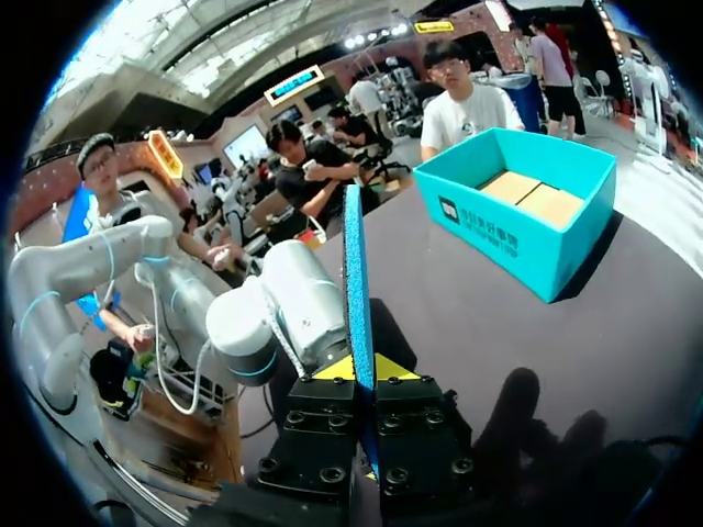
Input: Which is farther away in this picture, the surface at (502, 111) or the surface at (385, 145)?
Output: surface at (385, 145)
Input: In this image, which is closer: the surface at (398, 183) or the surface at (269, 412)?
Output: surface at (269, 412)
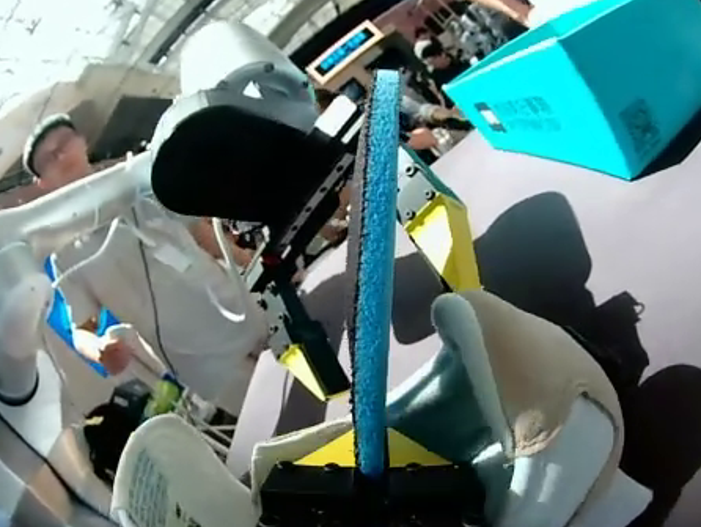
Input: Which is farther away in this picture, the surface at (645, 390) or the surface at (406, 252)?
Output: surface at (406, 252)
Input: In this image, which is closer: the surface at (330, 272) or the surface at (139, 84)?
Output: surface at (330, 272)
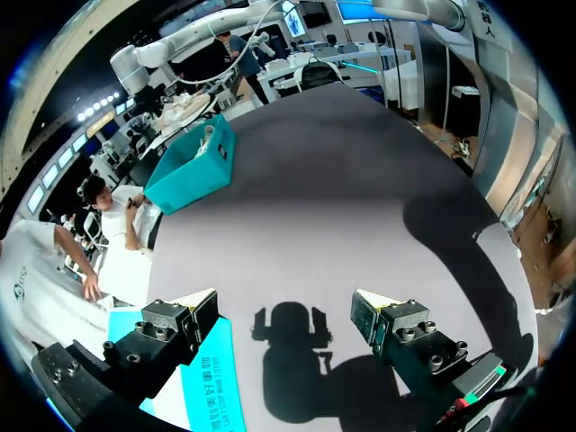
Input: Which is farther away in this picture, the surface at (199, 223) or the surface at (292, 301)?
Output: surface at (199, 223)
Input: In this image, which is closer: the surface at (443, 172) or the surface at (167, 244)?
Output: surface at (443, 172)
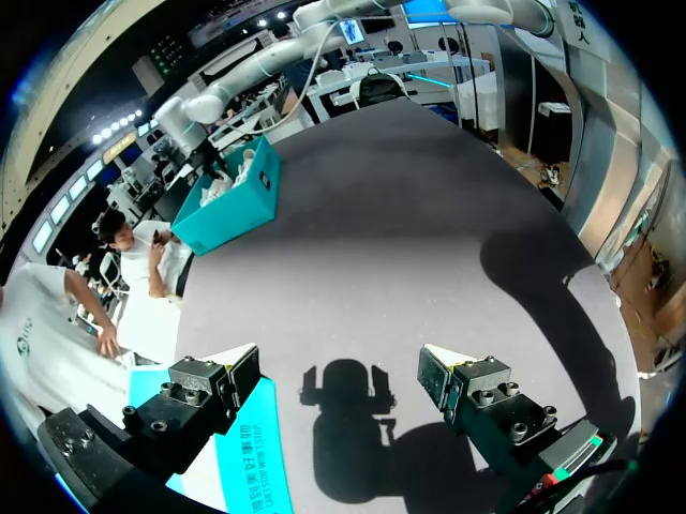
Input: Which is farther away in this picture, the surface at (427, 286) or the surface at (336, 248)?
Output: surface at (336, 248)
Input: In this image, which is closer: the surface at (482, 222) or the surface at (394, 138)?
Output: surface at (482, 222)
